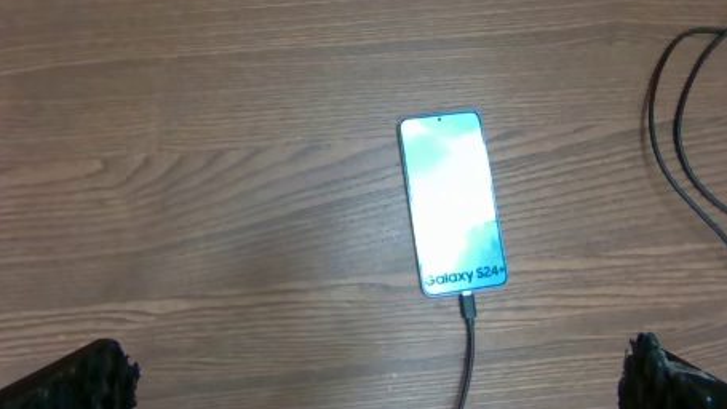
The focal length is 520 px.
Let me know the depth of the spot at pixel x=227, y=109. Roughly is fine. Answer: 46 centimetres.
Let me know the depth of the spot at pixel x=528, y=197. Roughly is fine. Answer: 47 centimetres.
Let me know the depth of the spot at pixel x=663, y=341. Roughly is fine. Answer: 46 centimetres.
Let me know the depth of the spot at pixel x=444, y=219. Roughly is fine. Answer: 45 centimetres.
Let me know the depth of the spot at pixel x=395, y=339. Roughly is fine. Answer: 45 centimetres.
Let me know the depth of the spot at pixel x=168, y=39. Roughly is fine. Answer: 47 centimetres.
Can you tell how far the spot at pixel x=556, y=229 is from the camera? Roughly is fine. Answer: 46 centimetres.
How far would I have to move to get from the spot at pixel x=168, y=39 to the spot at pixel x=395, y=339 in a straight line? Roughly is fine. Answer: 34 centimetres.
